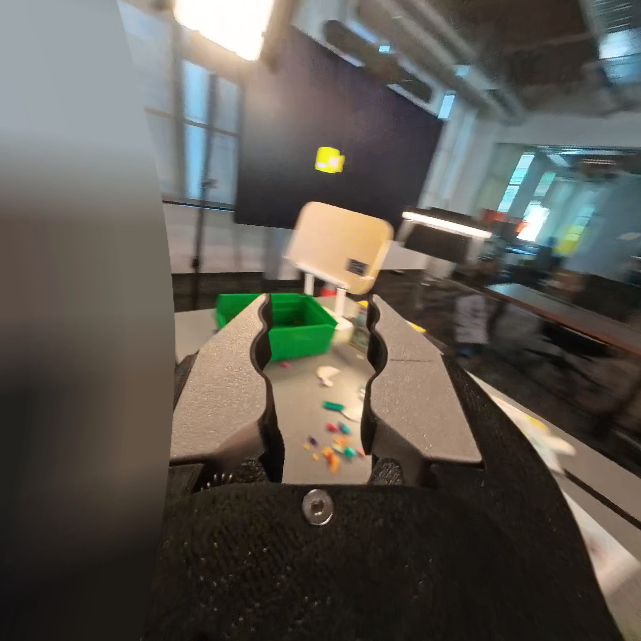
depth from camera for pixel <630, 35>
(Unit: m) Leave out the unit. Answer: 2.202
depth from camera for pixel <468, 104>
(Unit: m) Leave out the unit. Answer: 4.089
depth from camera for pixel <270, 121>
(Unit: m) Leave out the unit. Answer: 1.462
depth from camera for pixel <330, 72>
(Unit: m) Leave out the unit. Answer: 1.508
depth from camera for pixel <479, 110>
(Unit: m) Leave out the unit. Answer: 4.284
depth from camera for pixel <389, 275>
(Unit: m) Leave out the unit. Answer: 4.941
